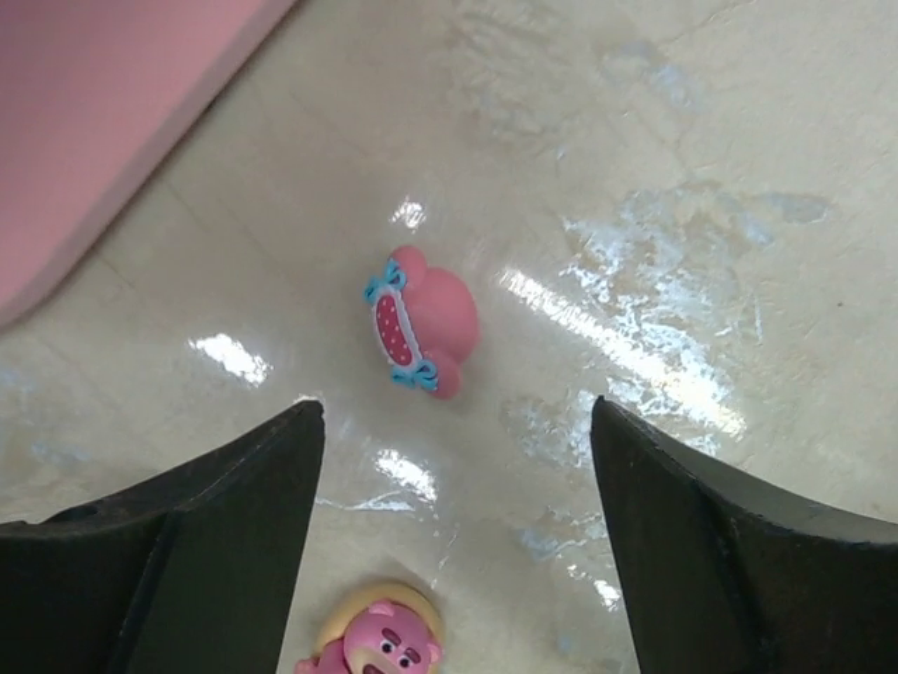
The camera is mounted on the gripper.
the pink toy at pixel <423, 305> estimated length - 5.8 centimeters
required jaw opening for the pink toy at pixel <423, 305> - 3.7 centimeters
